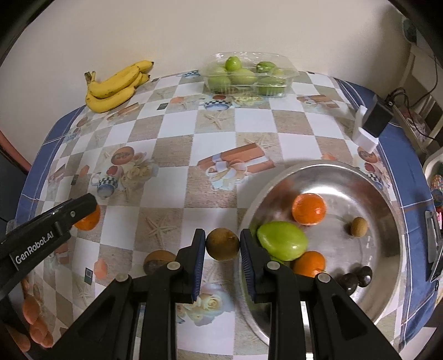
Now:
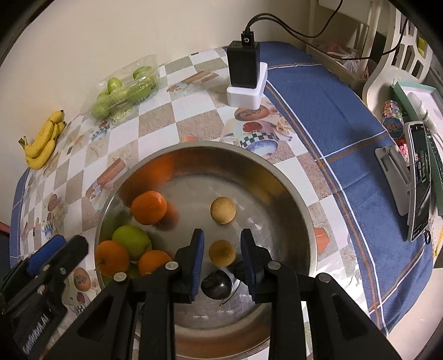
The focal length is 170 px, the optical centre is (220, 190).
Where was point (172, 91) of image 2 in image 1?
[302, 101]
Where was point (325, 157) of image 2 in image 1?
[403, 207]
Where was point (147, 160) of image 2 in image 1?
[314, 163]
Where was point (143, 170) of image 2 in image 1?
[307, 170]
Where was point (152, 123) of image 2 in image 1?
[290, 124]
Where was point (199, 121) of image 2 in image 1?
[334, 144]
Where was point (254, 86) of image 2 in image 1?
[376, 136]
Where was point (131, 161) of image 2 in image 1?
[273, 153]
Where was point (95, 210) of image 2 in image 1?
[216, 188]
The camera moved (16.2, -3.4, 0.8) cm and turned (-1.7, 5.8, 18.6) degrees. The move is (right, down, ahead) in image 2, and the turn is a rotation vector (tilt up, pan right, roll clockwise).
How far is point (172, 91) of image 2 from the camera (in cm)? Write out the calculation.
Same point in image 1: (302, 101)
Lens distortion: too large to triangulate
Depth by eye ≈ 27.6 cm
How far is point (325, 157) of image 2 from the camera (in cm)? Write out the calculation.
Same point in image 1: (403, 207)
Lens distortion: too large to triangulate
Depth by eye ≈ 18.6 cm
